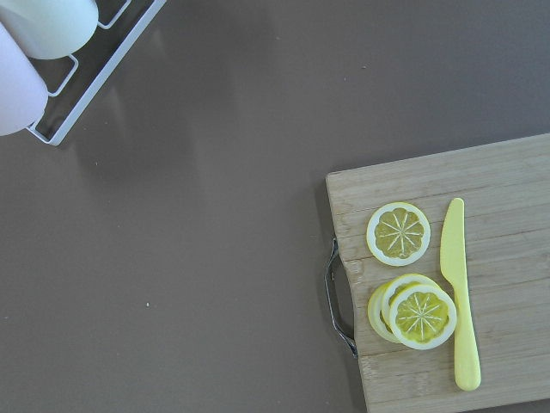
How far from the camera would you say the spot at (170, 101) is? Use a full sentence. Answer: The range from the camera to the spot at (170, 101) is 410 millimetres.
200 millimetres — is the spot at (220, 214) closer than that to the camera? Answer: no
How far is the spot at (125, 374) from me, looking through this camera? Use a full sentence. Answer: Along the camera's viewing axis, the spot at (125, 374) is 405 millimetres out.
